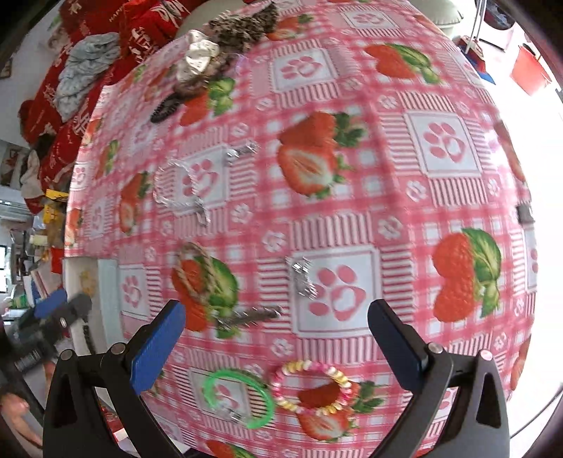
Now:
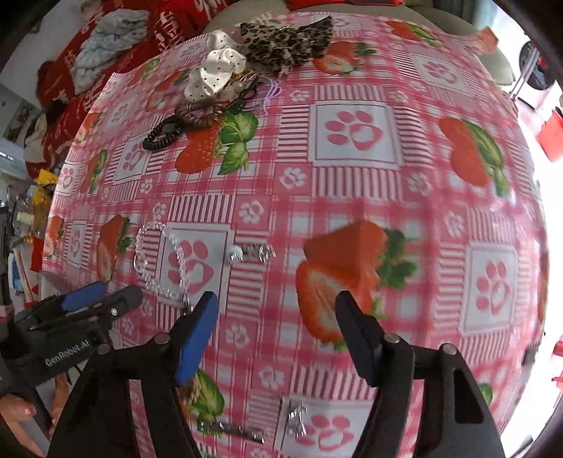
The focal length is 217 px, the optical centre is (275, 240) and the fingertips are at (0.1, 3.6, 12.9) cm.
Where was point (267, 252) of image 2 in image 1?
[254, 146]
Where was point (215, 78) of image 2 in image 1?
[198, 61]
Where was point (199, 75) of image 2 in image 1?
[186, 62]
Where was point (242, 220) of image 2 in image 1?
[234, 136]
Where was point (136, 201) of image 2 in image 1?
[151, 157]
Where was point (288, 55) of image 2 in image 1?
[247, 35]
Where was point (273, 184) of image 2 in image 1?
[252, 111]
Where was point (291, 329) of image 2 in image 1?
[281, 193]
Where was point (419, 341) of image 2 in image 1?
[387, 180]
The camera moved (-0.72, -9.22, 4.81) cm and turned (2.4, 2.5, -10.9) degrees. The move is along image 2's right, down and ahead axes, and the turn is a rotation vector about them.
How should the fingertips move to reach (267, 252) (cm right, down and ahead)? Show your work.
In image 1: (254, 146)
Lens distortion: too large to triangulate
Estimated depth ~ 15.1 cm
Right of the camera = (x - centre x) * depth / focal length = (267 - 275) * 15.1 / 217 = -0.6 cm
Down from the camera = (y - centre y) * depth / focal length = (252 - 240) * 15.1 / 217 = 0.8 cm
From the fingertips = (right, down, depth) - fingertips = (-0.6, 0.8, 15.1) - (0.1, 3.6, 12.9) = (-0.7, -2.8, 2.2) cm
Between the fingers? no
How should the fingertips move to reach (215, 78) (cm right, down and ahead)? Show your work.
In image 1: (198, 61)
Lens distortion: too large to triangulate
Estimated depth ~ 17.4 cm
Right of the camera ~ -6.3 cm
Down from the camera ~ -17.0 cm
From the fingertips = (right, down, depth) - fingertips = (-6.3, -17.0, 17.4) - (0.1, 3.6, 12.9) = (-6.4, -20.6, 4.5) cm
Between the fingers? no
